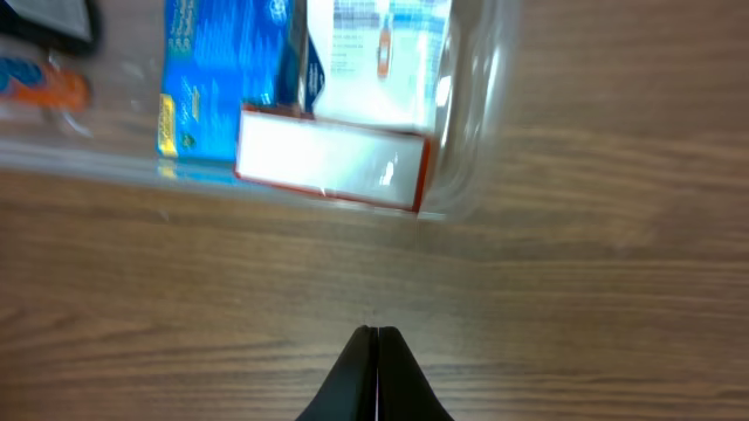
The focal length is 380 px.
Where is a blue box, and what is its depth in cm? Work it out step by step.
Position in the image: (235, 39)
Edge pixels: (164, 74), (298, 82)
Apparent span = sqrt((298 - 164)^2 + (82 - 74)^2) = 134 px
True span: about 8.2 cm
Distance from the camera = focal length * true span / apparent span = 380 * 8.2 / 134 = 23.3 cm
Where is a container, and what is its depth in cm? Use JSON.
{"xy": [95, 144], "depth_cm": 28.6}
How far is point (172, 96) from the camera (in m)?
0.235
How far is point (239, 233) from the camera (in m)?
0.280
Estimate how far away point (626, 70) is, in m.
0.235
